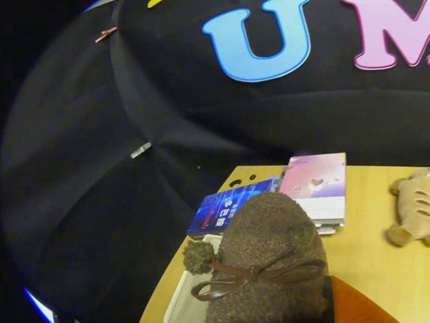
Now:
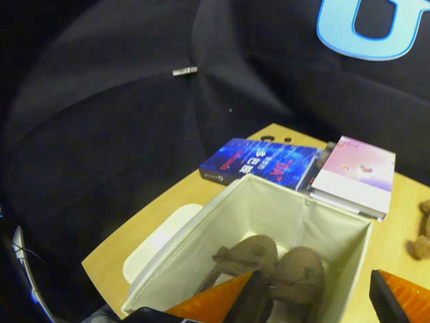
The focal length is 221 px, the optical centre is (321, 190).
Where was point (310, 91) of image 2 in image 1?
[250, 125]
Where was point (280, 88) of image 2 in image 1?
[225, 132]
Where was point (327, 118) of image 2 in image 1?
[281, 142]
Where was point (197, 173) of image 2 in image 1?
[188, 238]
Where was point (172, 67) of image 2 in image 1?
[128, 151]
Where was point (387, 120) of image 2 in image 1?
[327, 123]
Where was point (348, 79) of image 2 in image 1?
[273, 101]
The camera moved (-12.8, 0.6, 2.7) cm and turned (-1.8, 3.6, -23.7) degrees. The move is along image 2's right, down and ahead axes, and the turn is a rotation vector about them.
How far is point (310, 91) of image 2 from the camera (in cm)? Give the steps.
Same point in image 1: (250, 125)
Lens distortion: too large to triangulate
Depth by eye ≈ 67.9 cm
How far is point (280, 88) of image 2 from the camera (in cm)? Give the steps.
Same point in image 1: (225, 132)
Lens distortion: too large to triangulate
Depth by eye ≈ 71.1 cm
